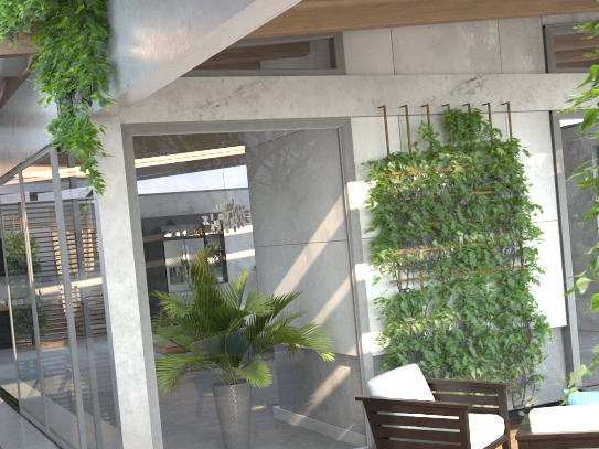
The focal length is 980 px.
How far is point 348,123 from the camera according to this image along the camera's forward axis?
773 centimetres

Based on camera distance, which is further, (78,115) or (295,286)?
(295,286)

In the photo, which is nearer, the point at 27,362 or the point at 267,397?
the point at 267,397

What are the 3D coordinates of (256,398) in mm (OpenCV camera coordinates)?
(-323, 1314, 7361)

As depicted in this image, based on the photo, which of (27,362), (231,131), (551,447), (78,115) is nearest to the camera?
(551,447)

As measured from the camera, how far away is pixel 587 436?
4.75m

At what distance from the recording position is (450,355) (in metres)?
7.70

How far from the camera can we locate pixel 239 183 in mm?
7395

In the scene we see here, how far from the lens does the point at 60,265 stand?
852 centimetres

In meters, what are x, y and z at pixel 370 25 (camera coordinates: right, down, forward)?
(0.52, -1.47, 7.28)

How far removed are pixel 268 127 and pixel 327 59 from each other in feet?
2.53

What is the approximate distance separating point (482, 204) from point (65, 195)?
352cm

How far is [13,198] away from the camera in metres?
10.6

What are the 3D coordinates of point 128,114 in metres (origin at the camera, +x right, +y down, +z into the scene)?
(-1.20, -0.77, 7.02)

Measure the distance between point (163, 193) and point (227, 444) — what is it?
1.91m

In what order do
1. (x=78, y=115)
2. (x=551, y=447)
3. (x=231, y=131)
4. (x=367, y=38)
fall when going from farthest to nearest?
(x=367, y=38) > (x=231, y=131) > (x=78, y=115) > (x=551, y=447)

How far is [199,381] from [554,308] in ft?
10.8

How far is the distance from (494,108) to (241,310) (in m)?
2.82

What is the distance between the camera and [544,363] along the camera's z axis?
8509 mm

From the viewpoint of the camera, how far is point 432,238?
786 cm

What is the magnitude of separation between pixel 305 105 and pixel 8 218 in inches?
194

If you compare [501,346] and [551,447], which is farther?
[501,346]

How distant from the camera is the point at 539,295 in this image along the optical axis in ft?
27.7
